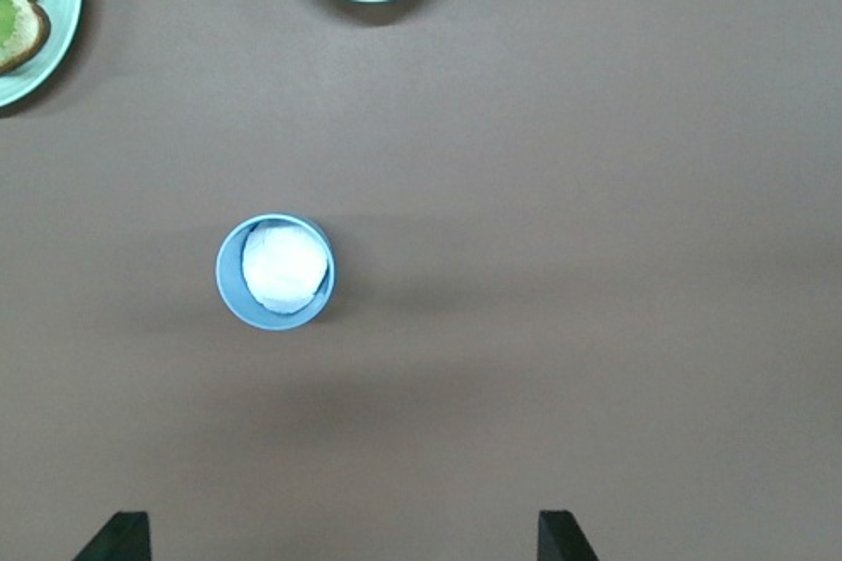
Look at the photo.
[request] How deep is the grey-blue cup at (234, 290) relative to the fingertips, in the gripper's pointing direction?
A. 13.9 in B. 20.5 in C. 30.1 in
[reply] A. 13.9 in
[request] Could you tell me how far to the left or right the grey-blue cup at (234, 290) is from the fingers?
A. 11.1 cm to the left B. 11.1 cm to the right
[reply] A. 11.1 cm to the left
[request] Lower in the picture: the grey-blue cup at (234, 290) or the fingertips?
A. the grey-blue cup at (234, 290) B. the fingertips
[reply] B. the fingertips
